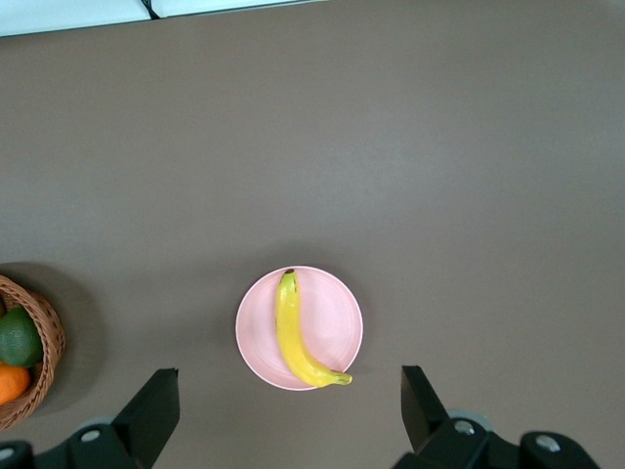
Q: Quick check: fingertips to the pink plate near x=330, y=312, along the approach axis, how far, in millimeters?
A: Approximately 429 millimeters
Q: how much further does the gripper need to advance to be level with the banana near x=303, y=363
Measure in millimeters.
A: Approximately 390 millimeters
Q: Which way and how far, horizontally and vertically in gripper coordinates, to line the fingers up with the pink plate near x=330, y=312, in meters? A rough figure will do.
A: 0.04 meters to the right / 0.11 meters down
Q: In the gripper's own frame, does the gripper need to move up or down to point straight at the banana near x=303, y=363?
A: Down
